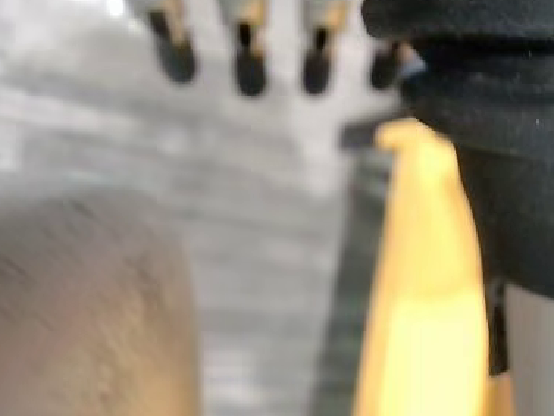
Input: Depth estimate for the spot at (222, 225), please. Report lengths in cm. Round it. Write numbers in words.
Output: Sixty-two centimetres
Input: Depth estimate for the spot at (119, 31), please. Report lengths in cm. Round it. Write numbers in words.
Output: Fifty-four centimetres
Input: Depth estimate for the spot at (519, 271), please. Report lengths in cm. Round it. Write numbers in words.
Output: Six centimetres
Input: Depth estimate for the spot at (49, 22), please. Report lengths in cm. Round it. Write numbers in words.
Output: Fifty-one centimetres
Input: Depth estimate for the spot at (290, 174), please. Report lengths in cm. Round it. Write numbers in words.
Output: Sixty-six centimetres
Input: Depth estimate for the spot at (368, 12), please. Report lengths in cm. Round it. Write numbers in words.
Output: Seven centimetres
